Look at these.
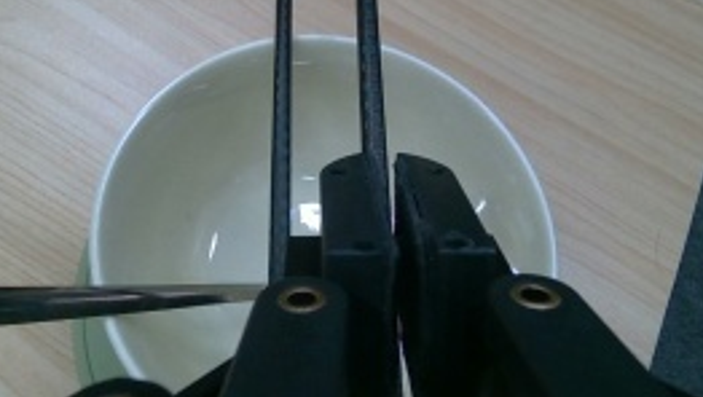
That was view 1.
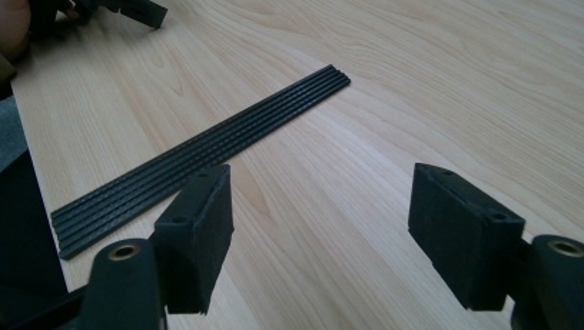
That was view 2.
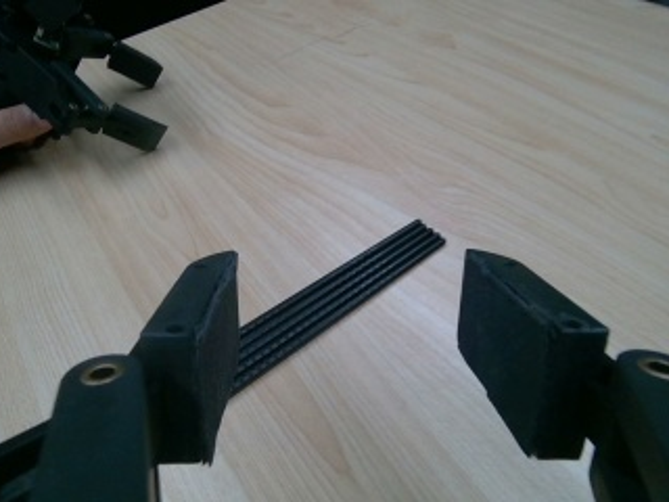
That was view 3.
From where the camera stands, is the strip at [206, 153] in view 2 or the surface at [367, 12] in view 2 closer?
the strip at [206, 153] in view 2
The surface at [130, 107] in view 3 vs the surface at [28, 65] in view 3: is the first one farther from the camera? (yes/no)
yes
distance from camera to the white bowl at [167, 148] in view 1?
~6.5 in
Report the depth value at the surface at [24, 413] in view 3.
~8.2 in
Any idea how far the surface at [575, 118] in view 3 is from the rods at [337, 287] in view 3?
~8.8 in
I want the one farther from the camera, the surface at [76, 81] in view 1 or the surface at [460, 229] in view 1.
the surface at [76, 81] in view 1
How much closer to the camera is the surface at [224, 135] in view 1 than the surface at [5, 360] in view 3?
1.8 in
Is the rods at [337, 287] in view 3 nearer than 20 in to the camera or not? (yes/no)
yes
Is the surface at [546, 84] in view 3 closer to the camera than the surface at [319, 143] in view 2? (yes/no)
no
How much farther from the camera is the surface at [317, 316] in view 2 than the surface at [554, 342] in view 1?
4.0 in
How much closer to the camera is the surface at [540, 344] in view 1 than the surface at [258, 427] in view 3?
5.5 in
